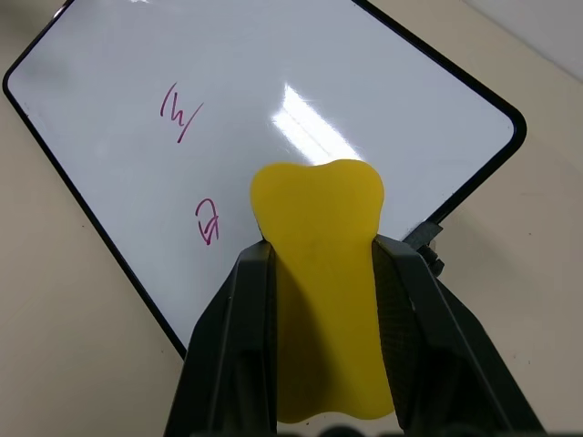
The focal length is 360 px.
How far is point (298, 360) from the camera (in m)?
0.090
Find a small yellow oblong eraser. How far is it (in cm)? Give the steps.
Position in the image: (322, 264)
Opposite edges: (316, 166), (327, 411)
Size in the image = √((327 − 316)² + (411 − 166)²) = 245 px
Actual size ≈ 6.6 cm
Distance = focal length × actual size ÷ size in the image = 360 × 6.6 ÷ 245 = 9.7 cm
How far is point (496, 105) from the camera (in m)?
0.127
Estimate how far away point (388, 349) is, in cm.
8.1
